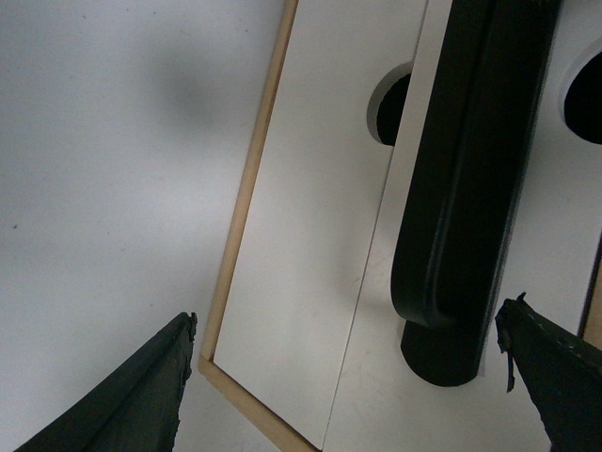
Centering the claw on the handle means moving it 4.0 centimetres to the right and 3.1 centimetres up.
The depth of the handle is 10.7 centimetres.
